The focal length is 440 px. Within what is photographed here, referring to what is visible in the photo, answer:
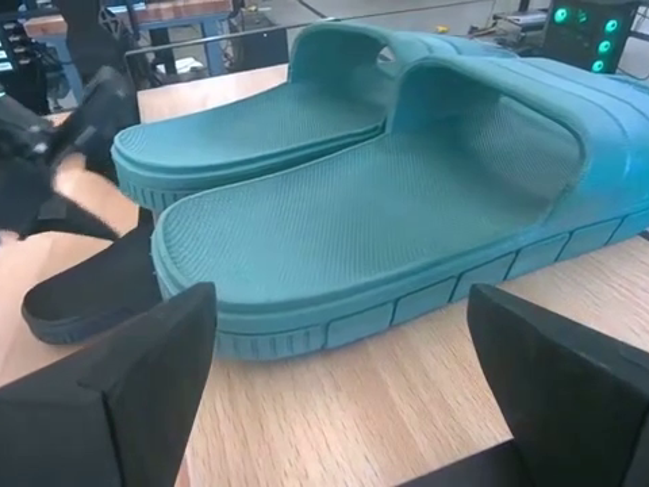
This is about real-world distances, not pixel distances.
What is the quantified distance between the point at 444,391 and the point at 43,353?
281 mm

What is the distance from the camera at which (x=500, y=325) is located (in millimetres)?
94

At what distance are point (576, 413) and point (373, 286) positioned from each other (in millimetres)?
152

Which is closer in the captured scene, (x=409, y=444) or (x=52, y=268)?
(x=409, y=444)

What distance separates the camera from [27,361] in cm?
30.4

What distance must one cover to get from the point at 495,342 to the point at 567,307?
0.26 meters

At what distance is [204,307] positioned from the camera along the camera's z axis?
99 mm

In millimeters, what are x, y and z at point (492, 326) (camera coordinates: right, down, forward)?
(36, 18, 98)

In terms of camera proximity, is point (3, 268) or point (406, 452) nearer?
point (406, 452)

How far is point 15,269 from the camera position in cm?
37.9

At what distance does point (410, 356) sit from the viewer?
0.952ft

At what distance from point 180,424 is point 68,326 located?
261 mm

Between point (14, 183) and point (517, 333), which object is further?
point (14, 183)

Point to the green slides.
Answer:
[409,203]

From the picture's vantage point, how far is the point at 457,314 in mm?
312

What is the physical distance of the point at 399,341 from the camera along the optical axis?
299 mm

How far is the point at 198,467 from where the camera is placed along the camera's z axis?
9.70 inches

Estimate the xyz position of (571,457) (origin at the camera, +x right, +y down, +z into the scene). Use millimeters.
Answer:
(41, 36, 75)
